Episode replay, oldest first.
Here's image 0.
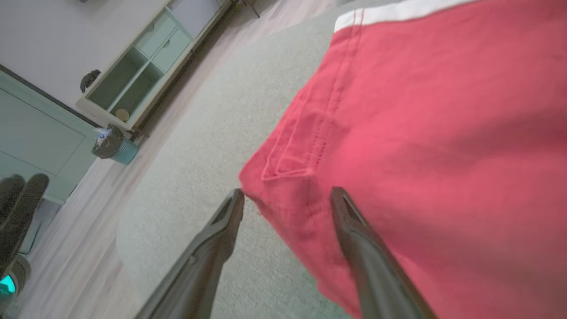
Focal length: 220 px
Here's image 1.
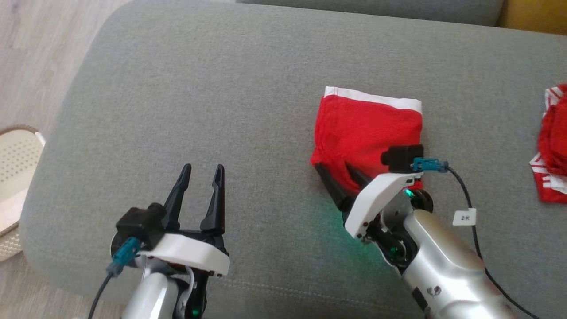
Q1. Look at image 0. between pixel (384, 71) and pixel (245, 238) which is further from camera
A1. Pixel (245, 238)

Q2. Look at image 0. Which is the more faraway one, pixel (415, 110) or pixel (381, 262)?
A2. Pixel (415, 110)

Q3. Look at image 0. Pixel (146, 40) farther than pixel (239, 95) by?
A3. Around 137.4 cm

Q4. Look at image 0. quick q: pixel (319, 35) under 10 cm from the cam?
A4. Nope

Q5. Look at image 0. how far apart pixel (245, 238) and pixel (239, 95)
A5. Around 21.4 cm

